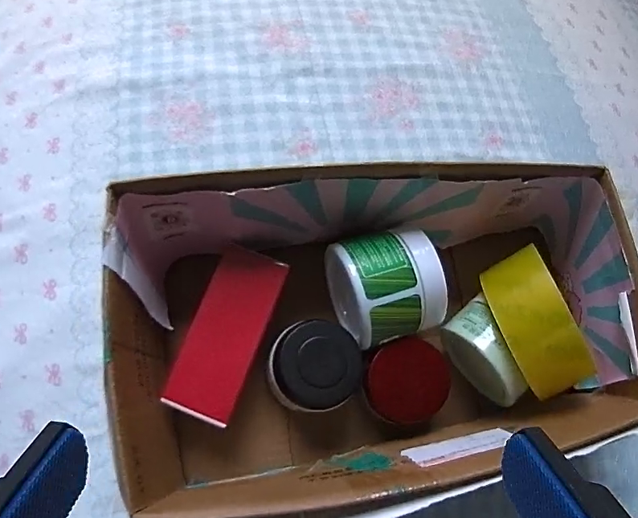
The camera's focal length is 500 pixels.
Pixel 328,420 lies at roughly 31cm from the camera.
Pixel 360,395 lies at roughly 32cm from the camera.
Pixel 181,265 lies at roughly 32cm from the camera.
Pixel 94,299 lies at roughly 31cm from the camera.
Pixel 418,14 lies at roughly 44cm from the camera.
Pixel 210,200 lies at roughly 26cm from the camera.
